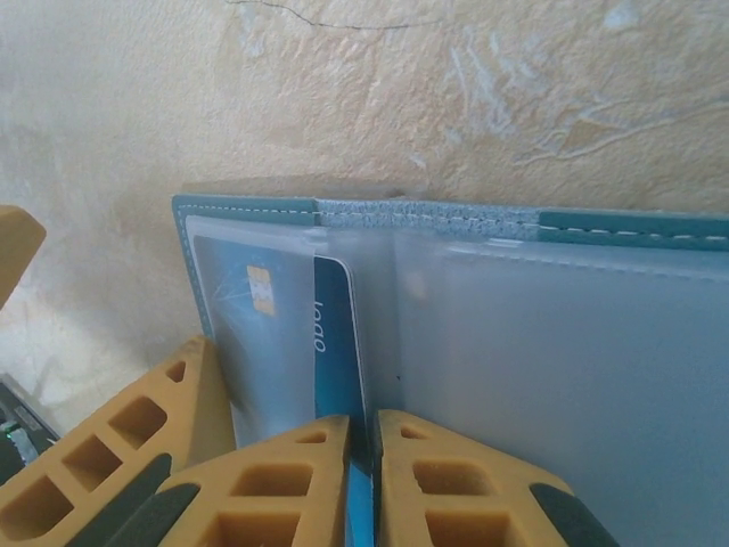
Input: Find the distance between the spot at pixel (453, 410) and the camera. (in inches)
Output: About 3.4 in from the camera.
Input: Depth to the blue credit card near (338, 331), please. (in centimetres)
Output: Roughly 9.3 cm.
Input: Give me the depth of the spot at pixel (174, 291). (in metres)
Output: Its depth is about 0.149 m.
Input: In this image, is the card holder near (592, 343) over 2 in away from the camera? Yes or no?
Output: yes
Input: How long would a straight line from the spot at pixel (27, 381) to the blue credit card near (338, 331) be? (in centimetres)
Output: 35.8 cm or so.
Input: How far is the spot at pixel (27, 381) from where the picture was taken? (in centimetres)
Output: Maybe 33.9 cm.
